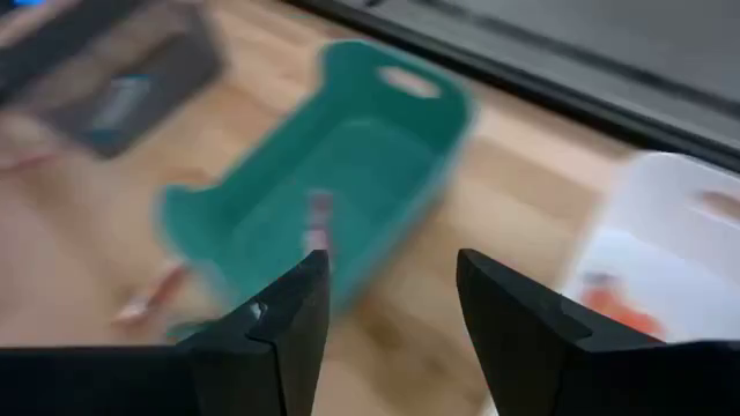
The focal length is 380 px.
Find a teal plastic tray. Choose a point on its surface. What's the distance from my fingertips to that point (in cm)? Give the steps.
Where the fingertips would meet: at (405, 268), depth ≈ 10.9 cm
Teal plastic tray: at (365, 143), depth ≈ 33.9 cm
Forward = object depth − fingertip depth = 33.9 − 10.9 = 23.0 cm
Right of the fingertips ≈ -1.3 cm
Down from the fingertips ≈ -7.3 cm
Straight-line distance = √(forward² + right² + down²) = √(23.0² + (-1.3)² + (-7.3)²) = 24.2 cm
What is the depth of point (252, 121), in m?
0.381
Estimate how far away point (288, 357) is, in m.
0.063
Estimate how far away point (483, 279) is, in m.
0.089
